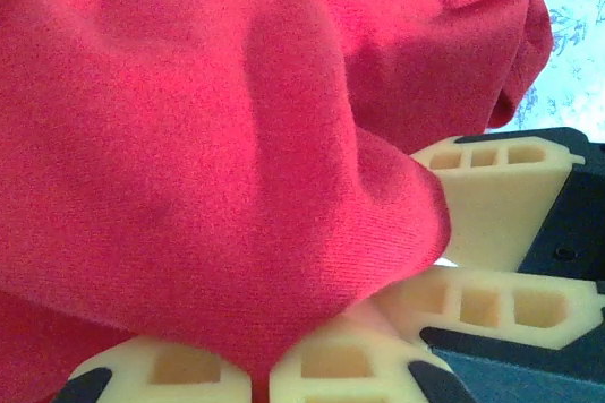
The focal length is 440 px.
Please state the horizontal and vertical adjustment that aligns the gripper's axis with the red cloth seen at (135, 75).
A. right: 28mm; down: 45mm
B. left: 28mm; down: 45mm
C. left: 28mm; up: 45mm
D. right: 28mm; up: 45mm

C

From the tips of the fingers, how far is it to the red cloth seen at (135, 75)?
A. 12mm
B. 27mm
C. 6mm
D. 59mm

D

